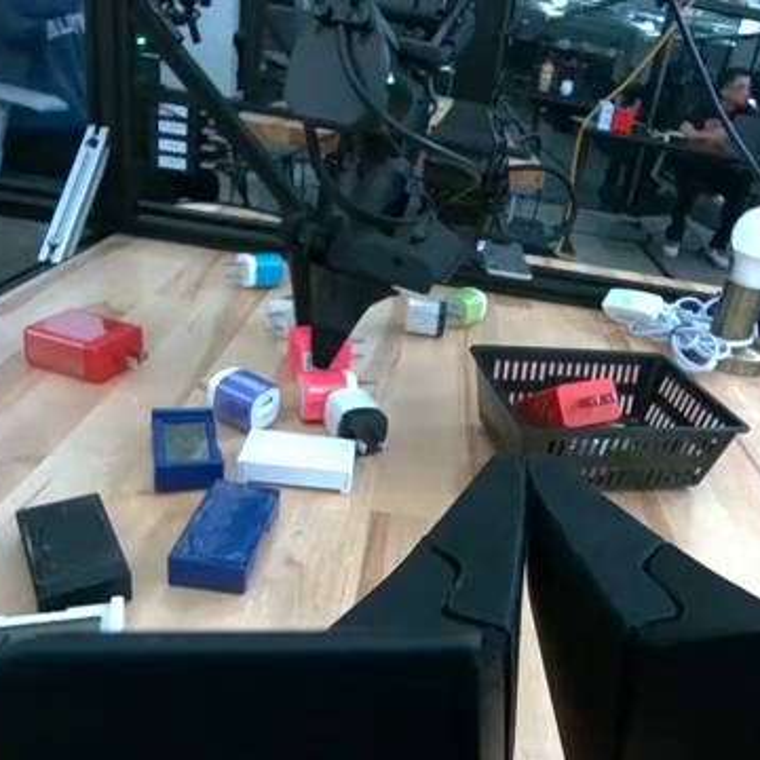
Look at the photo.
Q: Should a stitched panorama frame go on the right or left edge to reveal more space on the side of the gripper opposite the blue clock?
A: right
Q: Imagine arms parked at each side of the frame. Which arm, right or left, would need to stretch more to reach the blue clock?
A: right
